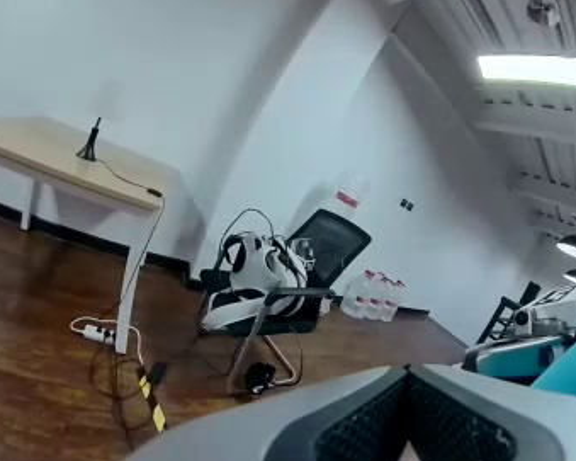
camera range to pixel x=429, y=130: 3.02 meters
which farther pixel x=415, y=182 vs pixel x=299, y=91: Pixel x=415, y=182
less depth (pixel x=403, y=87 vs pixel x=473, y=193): Pixel x=403, y=87
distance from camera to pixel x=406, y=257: 3.37 meters
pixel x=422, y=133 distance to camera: 3.00 meters
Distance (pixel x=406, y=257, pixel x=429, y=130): 1.86 meters
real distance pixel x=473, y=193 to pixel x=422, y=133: 1.56 meters
